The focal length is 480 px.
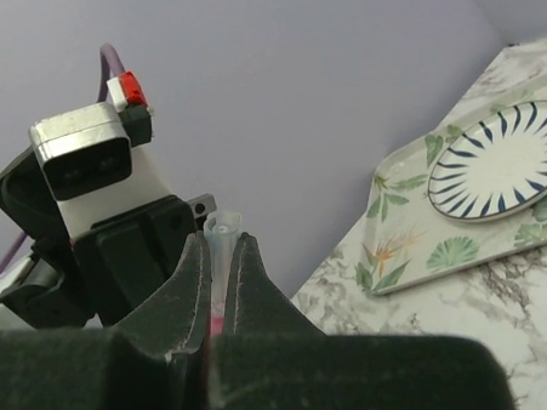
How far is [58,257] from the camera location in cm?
33.4

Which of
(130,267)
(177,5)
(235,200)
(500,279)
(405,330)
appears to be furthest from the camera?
(235,200)

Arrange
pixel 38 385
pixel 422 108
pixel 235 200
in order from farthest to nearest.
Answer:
1. pixel 422 108
2. pixel 235 200
3. pixel 38 385

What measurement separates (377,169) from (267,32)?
0.305m

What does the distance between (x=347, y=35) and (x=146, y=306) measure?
30.64 inches

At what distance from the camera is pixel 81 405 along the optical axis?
0.107 feet

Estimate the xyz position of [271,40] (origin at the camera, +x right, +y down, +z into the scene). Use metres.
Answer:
(-0.004, -0.263, 0.753)

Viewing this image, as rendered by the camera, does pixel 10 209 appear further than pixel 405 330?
No

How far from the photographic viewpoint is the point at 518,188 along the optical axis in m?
0.587

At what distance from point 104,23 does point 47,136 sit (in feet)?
1.747

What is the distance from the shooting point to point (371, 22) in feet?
2.625

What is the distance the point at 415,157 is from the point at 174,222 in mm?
655

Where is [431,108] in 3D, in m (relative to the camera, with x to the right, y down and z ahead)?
(0.284, -0.175, 0.868)

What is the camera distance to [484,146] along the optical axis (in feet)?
2.254

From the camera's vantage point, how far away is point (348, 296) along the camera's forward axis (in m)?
0.715

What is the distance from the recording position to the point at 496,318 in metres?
0.514

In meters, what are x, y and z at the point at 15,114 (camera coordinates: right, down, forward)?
(-0.370, -0.129, 0.654)

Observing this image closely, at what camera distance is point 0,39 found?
627 mm

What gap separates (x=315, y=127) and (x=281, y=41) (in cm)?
15.2

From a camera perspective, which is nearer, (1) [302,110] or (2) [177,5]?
(2) [177,5]

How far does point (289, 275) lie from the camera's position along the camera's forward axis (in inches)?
33.30

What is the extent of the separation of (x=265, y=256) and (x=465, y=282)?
347 millimetres

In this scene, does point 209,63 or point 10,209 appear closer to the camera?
point 10,209
